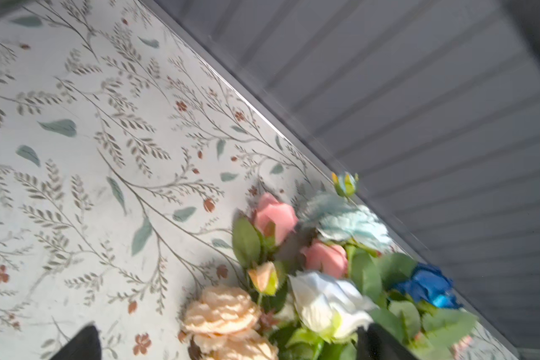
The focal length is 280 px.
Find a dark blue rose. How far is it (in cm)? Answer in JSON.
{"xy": [427, 286], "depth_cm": 29.9}
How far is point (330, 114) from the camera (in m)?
0.452
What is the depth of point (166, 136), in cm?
34.4
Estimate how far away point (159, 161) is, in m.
0.329
